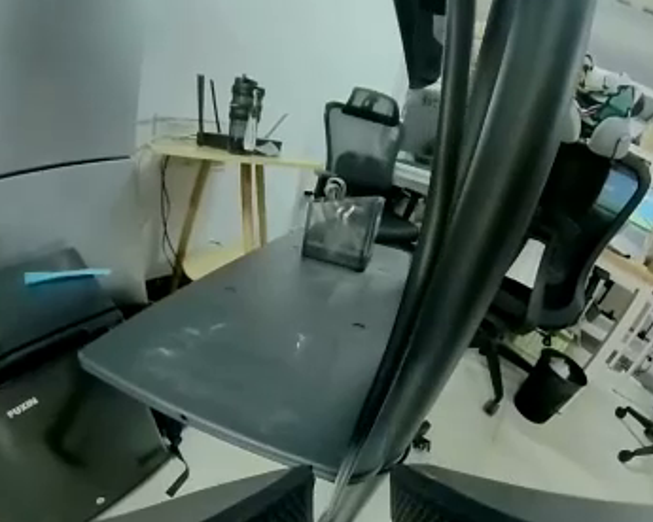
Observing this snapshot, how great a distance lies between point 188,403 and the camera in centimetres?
15.7

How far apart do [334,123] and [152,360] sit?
1.726 meters

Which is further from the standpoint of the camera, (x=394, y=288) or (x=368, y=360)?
(x=394, y=288)

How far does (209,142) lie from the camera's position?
2.841 feet

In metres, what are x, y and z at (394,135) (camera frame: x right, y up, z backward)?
(0.427, 0.831, -1.804)

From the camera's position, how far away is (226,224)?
1394mm

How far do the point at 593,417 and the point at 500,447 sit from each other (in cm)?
78.0

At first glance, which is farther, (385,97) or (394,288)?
(385,97)

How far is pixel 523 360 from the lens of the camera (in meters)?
1.163

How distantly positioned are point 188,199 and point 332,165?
0.870m

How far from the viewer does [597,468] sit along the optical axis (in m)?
0.703

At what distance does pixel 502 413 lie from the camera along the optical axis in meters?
0.973

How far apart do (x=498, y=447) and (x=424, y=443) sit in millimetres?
355

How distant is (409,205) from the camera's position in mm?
1754

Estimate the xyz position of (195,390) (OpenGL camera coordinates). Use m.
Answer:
(-0.088, -0.082, -0.168)

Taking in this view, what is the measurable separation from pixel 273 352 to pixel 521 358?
144.9 cm

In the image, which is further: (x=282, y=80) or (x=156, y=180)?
(x=282, y=80)

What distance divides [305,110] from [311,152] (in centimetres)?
25.7

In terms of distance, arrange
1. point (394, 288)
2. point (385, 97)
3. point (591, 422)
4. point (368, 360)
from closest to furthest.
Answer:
point (368, 360)
point (394, 288)
point (591, 422)
point (385, 97)

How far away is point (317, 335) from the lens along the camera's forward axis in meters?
0.243

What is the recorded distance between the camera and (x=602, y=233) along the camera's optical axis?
0.731 meters

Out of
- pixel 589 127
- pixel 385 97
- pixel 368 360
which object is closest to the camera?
pixel 368 360

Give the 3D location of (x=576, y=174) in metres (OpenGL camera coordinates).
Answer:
(0.786, 0.317, -0.729)
